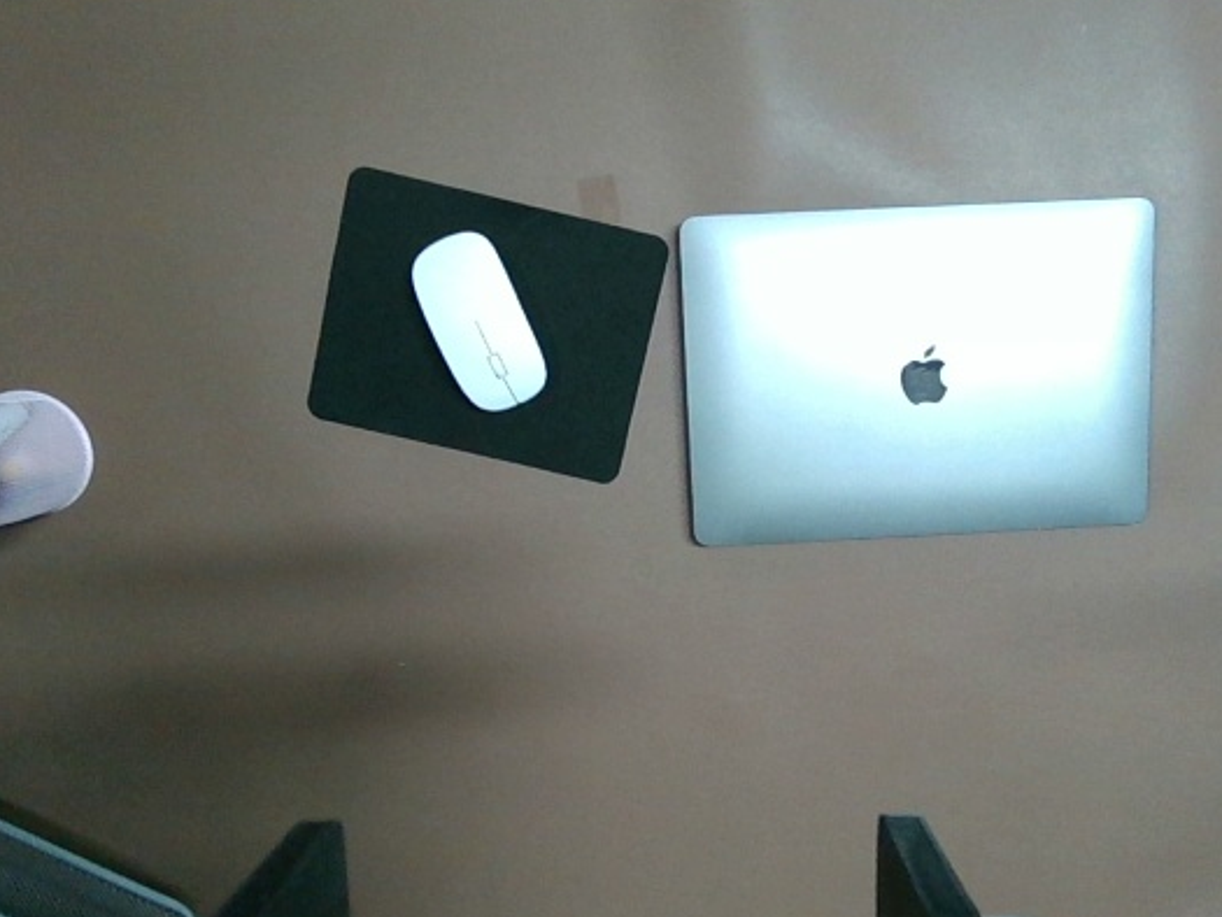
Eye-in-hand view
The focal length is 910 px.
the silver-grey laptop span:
30 cm.
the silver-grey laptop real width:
21 cm.
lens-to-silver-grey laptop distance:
58 cm.
